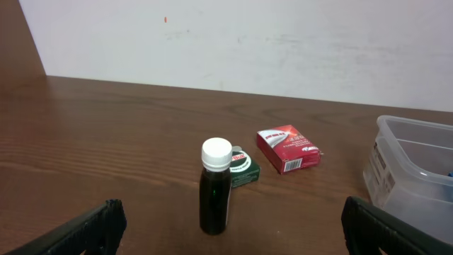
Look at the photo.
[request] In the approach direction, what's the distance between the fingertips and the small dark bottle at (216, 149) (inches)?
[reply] 4.4
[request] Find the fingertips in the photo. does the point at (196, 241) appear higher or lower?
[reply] lower
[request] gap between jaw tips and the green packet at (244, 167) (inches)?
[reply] 9.1
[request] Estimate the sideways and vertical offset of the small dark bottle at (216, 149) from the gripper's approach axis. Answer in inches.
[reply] left: 0.4, down: 1.6
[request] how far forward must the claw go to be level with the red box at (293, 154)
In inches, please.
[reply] 8.8
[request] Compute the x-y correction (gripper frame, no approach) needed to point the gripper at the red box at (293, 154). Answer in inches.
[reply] right: 3.9, down: 4.6
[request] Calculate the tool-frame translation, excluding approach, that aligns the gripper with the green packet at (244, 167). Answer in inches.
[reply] right: 0.9, down: 4.7
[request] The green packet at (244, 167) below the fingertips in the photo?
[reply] no
